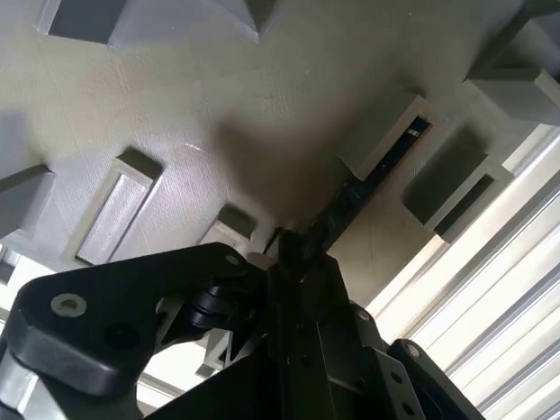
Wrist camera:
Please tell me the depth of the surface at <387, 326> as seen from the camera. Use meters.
About 0.225 meters.
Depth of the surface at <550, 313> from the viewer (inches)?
The surface at <550, 313> sits about 8.9 inches away.
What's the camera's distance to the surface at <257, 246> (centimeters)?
Maybe 17.5 centimeters.
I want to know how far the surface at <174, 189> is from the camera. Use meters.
The camera is 0.159 meters from the surface at <174, 189>.
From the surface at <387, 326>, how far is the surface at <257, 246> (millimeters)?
Roughly 110 millimeters in a straight line.
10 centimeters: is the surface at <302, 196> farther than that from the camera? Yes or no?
Yes
